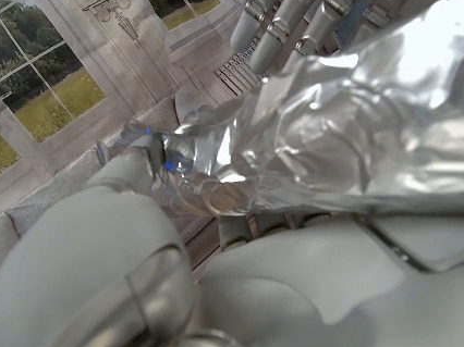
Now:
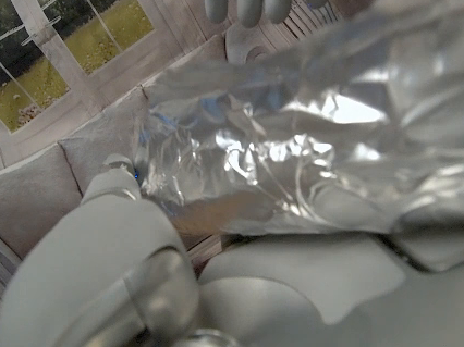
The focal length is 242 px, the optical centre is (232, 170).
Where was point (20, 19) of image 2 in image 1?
out of view
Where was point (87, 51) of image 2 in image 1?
[39, 121]
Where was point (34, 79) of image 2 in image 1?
out of view
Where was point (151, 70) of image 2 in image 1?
[105, 132]
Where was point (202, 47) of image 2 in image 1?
[153, 109]
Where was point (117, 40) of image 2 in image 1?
[69, 109]
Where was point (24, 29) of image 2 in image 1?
out of view
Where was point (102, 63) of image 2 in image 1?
[55, 131]
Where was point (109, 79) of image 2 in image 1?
[62, 145]
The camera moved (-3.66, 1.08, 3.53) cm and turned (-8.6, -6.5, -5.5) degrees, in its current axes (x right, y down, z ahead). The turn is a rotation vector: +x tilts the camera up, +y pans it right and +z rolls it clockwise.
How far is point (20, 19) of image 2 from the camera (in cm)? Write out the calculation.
Same point in image 1: out of view, so can't triangulate
Depth ~ 44.0 cm
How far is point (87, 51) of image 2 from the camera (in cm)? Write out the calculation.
Same point in image 1: (39, 121)
Lens distortion: small, but non-square pixels can throw off triangulation
Depth ~ 45.5 cm
